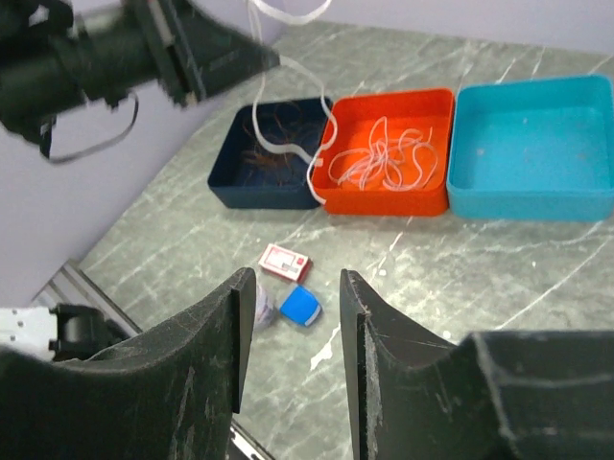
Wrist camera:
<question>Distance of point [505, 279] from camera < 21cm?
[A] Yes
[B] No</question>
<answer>[B] No</answer>
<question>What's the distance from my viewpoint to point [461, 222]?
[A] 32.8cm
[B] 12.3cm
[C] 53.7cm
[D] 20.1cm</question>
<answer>[C] 53.7cm</answer>
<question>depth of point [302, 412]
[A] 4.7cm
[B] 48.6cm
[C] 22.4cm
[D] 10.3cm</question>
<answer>[B] 48.6cm</answer>
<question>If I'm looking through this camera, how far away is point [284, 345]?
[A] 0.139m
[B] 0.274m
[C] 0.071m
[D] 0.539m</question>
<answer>[D] 0.539m</answer>
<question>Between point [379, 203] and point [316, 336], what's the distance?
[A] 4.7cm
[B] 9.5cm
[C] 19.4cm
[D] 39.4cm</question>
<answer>[C] 19.4cm</answer>
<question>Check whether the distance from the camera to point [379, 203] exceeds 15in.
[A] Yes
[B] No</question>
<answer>[A] Yes</answer>
